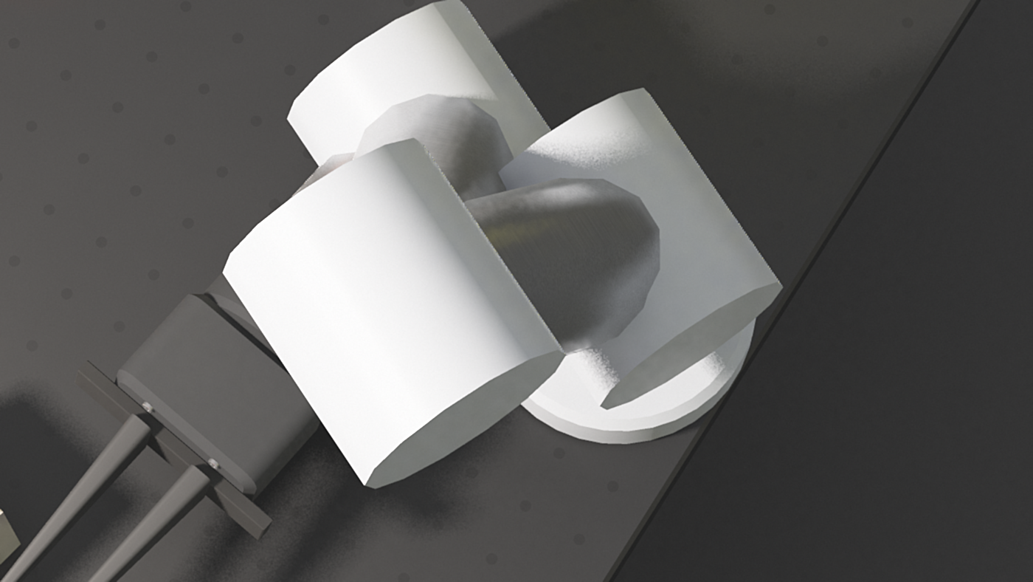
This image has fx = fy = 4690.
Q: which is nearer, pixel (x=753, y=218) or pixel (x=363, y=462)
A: pixel (x=363, y=462)
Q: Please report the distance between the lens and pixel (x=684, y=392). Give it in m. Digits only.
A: 1.90
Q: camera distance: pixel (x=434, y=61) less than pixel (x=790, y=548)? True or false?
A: true
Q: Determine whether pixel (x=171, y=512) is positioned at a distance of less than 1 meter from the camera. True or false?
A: false
